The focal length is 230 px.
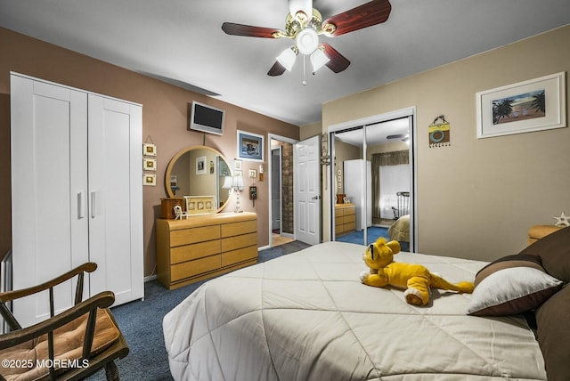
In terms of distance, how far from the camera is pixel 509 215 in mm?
2355

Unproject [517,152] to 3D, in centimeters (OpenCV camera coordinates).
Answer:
(239, -39, 231)

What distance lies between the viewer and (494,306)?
0.88 m

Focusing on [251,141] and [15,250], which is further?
[251,141]

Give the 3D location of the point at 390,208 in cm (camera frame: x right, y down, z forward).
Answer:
(155, 27, 330)

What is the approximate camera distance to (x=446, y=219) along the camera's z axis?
108 inches

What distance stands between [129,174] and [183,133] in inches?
44.8

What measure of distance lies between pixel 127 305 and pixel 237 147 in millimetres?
2662

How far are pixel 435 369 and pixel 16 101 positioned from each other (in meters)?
2.99

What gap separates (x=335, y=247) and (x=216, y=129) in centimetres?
261

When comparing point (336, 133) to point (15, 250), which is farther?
point (336, 133)

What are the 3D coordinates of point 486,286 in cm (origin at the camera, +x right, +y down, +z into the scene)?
(84, 40, 94)

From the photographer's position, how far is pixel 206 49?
2.34 metres

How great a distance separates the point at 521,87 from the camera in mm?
2283

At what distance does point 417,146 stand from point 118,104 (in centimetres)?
351

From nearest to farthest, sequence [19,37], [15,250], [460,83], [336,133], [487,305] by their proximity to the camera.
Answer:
[487,305] → [15,250] → [19,37] → [460,83] → [336,133]

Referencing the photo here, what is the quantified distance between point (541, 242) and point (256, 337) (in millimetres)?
1522

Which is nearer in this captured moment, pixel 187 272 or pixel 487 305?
pixel 487 305

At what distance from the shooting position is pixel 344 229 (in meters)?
3.83

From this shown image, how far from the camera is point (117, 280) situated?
2.23m

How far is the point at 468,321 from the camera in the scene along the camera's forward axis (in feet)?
2.89

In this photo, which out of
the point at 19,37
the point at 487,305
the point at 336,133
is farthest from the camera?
the point at 336,133

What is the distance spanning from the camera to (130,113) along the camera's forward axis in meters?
2.32
